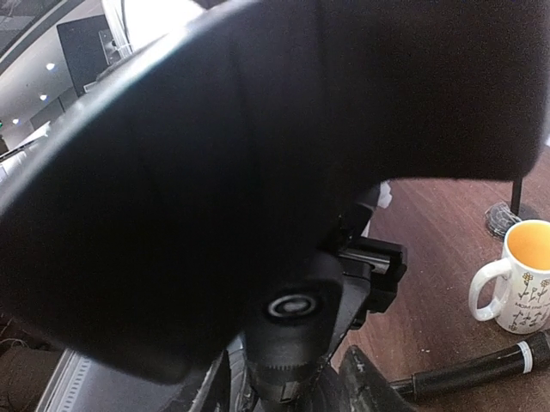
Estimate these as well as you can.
What distance is there between the surface at [487, 362] and the surface at [83, 22]? Roughly is fine. Answer: 108 centimetres
What distance is there between the surface at [127, 31] and the surface at [378, 366]? Roughly is fine. Answer: 84 centimetres
What distance is there between the surface at [494, 253] and the surface at [83, 360]? Roughly is fine. Answer: 79 centimetres
